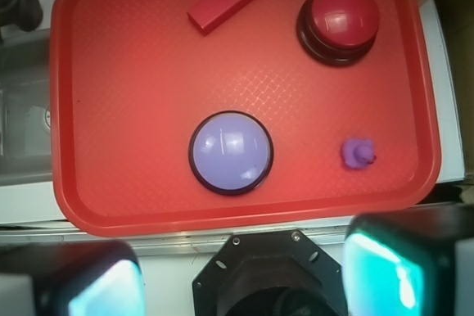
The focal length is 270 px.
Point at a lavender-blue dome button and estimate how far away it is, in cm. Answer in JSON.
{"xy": [232, 152], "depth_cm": 26.3}
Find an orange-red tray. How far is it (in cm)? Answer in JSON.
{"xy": [129, 74], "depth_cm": 29.8}
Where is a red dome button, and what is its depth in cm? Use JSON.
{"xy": [341, 20], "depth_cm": 26.7}
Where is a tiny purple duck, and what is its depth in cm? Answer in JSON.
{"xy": [358, 154], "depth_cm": 28.4}
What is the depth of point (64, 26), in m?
0.29
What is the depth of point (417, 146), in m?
0.30
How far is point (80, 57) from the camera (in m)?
0.30
